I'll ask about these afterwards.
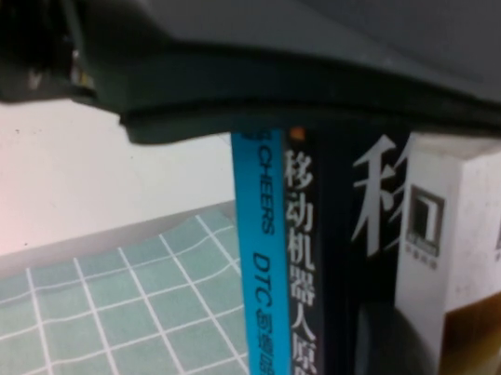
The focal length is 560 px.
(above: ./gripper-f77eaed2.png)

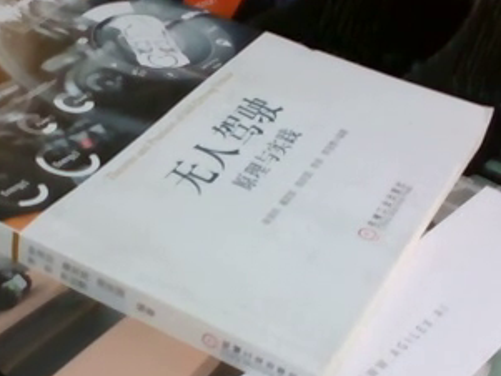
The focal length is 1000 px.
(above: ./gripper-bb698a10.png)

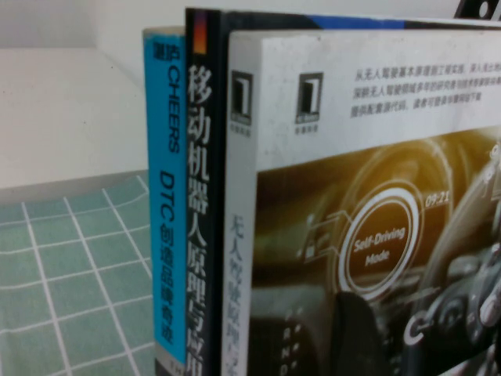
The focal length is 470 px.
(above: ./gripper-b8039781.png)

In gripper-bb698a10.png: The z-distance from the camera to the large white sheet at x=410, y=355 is 33.1 cm.
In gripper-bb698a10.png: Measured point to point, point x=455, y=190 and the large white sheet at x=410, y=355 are 10.5 cm apart.
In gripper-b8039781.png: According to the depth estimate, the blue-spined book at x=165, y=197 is 13.5 cm from the camera.
